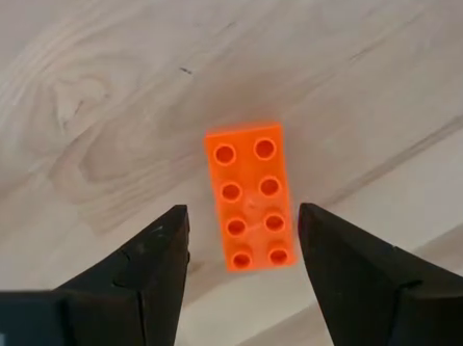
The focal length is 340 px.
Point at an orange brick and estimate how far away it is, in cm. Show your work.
Position in the image: (243, 150)
Edges: (216, 204), (288, 193)
Size in pixels = √((288 - 216)² + (204 - 193)²) = 73 px
Real size ≈ 2.6 cm
Distance = focal length × real size / size in pixels = 340 × 2.6 / 73 = 12.1 cm
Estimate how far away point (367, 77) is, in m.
0.148
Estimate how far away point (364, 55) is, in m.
0.145
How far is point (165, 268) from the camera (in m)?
0.074
